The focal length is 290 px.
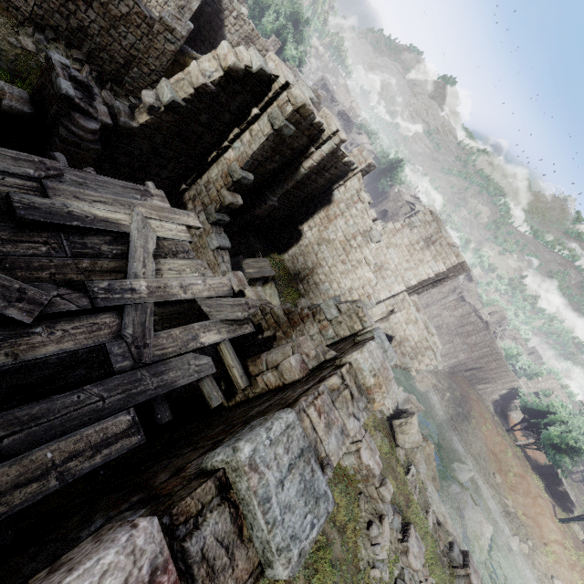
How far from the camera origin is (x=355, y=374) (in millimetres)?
3707

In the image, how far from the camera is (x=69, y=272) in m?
3.48

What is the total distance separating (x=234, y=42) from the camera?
2255cm

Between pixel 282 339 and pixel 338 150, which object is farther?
pixel 338 150

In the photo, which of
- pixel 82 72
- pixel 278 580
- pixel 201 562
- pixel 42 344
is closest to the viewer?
pixel 201 562

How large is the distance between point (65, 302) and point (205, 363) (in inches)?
72.2

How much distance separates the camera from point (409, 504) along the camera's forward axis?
16.8 m

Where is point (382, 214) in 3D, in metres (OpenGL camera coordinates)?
(21.69, 18.42, -69.75)

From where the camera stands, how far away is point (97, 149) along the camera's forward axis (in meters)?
8.46

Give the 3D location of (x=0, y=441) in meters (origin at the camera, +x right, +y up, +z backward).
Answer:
(-2.35, -1.20, -2.35)

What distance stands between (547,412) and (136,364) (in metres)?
62.8

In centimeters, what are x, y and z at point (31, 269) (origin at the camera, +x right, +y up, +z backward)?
(-285, 24, -319)

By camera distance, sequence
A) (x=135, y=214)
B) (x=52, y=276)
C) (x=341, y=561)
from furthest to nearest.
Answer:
1. (x=341, y=561)
2. (x=135, y=214)
3. (x=52, y=276)

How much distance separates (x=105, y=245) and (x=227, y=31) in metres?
26.2

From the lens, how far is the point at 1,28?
1262 centimetres

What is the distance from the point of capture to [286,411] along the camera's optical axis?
7.20 ft

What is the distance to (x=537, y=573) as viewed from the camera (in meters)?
32.5

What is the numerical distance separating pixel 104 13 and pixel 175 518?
20.6m

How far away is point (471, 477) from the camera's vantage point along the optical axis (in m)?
34.0

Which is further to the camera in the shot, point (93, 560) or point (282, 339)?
point (282, 339)

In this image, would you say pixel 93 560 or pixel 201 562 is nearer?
pixel 93 560

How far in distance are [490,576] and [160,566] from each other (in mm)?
41403

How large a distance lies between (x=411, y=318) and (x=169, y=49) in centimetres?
2223
